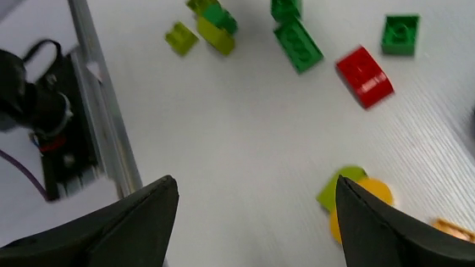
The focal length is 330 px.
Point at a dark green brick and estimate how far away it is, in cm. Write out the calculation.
Position in the image: (399, 41)
Edge pixels: (396, 54), (402, 15)
Size in the image = √((402 − 396)² + (54 − 15)²) = 39 px
Actual size ≈ 3.6 cm
Distance from the camera = focal length × actual size ÷ size in the image = 330 × 3.6 ÷ 39 = 30.5 cm
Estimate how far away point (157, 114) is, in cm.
43.8
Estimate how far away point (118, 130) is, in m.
0.46
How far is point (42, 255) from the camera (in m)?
0.06
